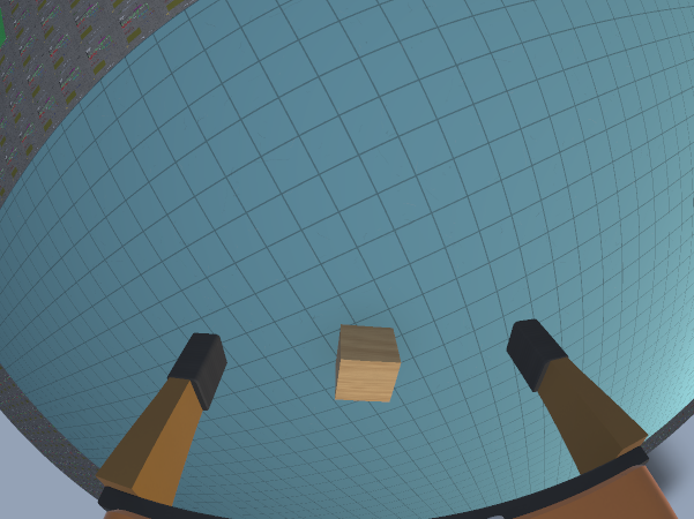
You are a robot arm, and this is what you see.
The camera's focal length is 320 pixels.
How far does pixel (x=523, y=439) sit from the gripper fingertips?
About 0.392 m straight-line.

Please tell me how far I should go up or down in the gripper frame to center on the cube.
0.080 m down in the tool frame.

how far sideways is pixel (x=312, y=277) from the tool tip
My estimate is 0.031 m left.

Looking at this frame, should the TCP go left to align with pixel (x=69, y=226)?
Yes.

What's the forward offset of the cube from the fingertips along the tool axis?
About 0.081 m.

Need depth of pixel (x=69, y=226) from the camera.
Roughly 0.221 m from the viewpoint.

